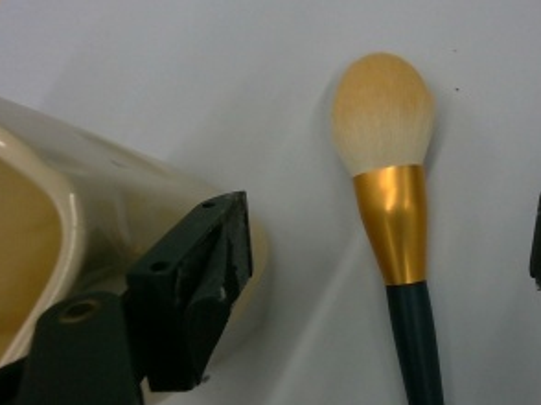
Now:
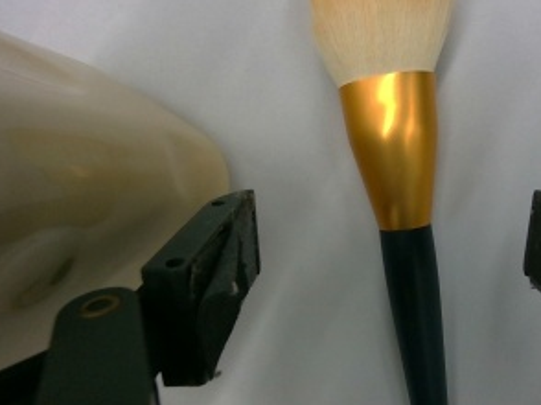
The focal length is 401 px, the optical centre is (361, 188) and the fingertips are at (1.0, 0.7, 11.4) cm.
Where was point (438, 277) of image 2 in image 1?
[435, 326]
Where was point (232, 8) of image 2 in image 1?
[273, 121]
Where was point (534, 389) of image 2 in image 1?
out of view
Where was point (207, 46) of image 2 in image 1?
[252, 148]
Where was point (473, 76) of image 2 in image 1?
[454, 167]
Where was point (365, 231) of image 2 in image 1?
[373, 288]
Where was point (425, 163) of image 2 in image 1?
[419, 233]
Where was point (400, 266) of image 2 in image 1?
[400, 312]
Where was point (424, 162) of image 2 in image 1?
[418, 233]
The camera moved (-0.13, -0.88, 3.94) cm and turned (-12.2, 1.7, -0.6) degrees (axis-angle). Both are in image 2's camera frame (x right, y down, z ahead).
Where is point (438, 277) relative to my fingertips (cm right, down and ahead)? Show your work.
In image 1: (435, 326)
Lens distortion: small
Without the rotation = (435, 326) rotated by (12.2, -1.7, 0.6) degrees = (419, 236)
Parallax in y = 236 − 277 = -41 px
Pixels from centre = 236 − 188 = 48 px
Depth = (focal length × move down − pixels from centre × move ahead) ÷ parallax = (401 × (-0.88) − 48 × 3.94) ÷ (-41) = (-352.88 − 189.12) ÷ (-41) = -542 ÷ (-41) = 13.2 cm
Right of the camera = (x − centre x) × depth ÷ focal length = (438 − 361) × 13.2 ÷ 401 = 2.5 cm
Down from the camera = (y − centre y) × depth ÷ focal length = (277 − 188) × 13.2 ÷ 401 = 2.9 cm
Offset = (right, down, depth) − fingertips = (2.5, 2.9, 13.2) − (1.0, 0.7, 11.4) = (1.5, 2.2, 1.8) cm
Is that point where the fingertips would close? no
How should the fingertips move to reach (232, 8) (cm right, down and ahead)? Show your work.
In image 1: (273, 121)
Lens distortion: small
Without the rotation = (273, 121) rotated by (12.2, -1.7, 0.6) degrees = (256, 27)
Parallax in x = 256 − 232 = 24 px
Pixels from centre = 256 − 361 = -105 px
Depth = (focal length × move right − pixels from centre × move ahead) ÷ parallax = (401 × (-0.13) − (-105) × 3.94) ÷ 24 = (-52.13 − (-413.7)) ÷ 24 = 361.57 ÷ 24 = 15.1 cm
Right of the camera = (x − centre x) × depth ÷ focal length = (232 − 361) × 15.1 ÷ 401 = -4.9 cm
Down from the camera = (y − centre y) × depth ÷ focal length = (8 − 188) × 15.1 ÷ 401 = -6.8 cm
Offset = (right, down, depth) − fingertips = (-4.9, -6.8, 15.1) − (1.0, 0.7, 11.4) = (-5.9, -7.5, 3.7) cm
Is that point where the fingertips would close? no
